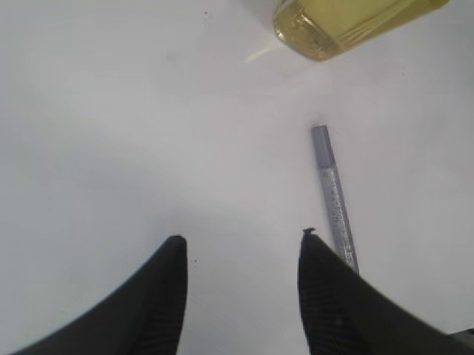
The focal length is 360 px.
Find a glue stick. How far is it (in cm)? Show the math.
Location: (332, 195)
Edges: (324, 202), (344, 198)
Size in pixels = sqrt((344 - 324)^2 + (202 - 198)^2) = 20 px
True size: about 1.5 cm
Distance from the camera = focal length * true size / size in pixels = 360 * 1.5 / 20 = 27.0 cm
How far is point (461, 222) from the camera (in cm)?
33.5
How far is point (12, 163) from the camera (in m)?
0.23
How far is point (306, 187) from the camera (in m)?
0.29
